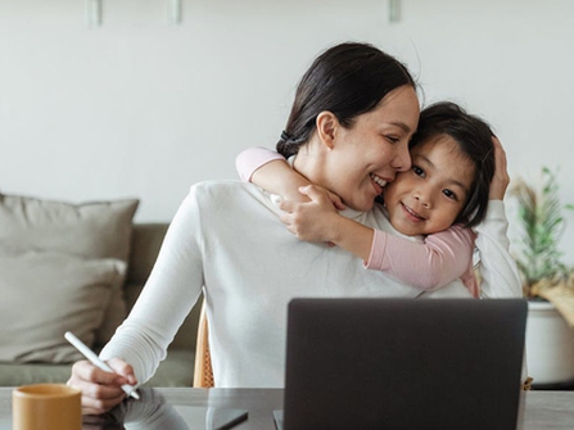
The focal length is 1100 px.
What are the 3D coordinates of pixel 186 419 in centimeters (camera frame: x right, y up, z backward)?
(-12, -25, -136)

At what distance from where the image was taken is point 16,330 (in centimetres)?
316

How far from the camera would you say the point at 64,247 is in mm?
3308

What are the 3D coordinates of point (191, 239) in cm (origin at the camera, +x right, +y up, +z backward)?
(-15, -4, -171)

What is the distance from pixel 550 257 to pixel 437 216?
5.96 ft

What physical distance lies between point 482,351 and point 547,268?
7.57 feet

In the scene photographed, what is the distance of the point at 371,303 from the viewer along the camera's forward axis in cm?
112

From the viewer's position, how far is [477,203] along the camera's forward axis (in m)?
1.76

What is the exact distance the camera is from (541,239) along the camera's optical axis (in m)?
3.39

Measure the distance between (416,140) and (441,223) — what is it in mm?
143

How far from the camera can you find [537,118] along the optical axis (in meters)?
3.58

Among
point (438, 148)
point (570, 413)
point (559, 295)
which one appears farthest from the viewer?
point (559, 295)

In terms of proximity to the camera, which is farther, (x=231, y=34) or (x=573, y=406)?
(x=231, y=34)

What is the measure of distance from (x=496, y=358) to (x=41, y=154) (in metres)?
2.76

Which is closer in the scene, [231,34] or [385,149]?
[385,149]

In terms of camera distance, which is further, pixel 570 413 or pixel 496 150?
pixel 496 150

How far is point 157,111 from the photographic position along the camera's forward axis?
12.0 ft

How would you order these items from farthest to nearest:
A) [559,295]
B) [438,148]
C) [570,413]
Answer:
[559,295], [438,148], [570,413]

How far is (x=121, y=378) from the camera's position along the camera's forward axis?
1403mm

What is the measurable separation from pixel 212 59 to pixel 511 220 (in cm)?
112

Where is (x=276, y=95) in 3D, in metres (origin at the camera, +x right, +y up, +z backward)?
(-0.03, 0.39, -3.62)

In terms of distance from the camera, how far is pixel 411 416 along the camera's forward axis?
3.83 feet

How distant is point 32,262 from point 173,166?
2.11 ft
